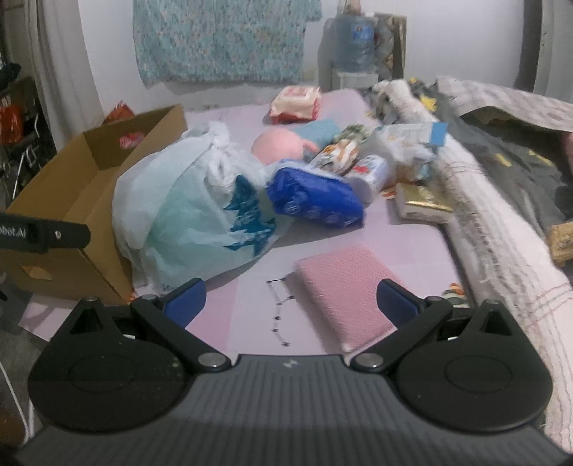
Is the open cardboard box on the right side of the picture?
No, it's on the left.
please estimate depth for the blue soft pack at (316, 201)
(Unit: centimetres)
30.6
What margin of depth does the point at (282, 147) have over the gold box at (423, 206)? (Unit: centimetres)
7.6
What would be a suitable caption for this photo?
A black gripper reaches over a table holding a pink packet, a white plastic bag, a cardboard box and a pile of assorted items.
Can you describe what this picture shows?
Black gripper fingers are in the foreground over a pale table with a flat pink packet, a crumpled white plastic bag, an open cardboard box and a cluster of small packaged items, with fabric draped around the table.
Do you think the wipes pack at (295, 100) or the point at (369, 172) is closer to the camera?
point at (369, 172)
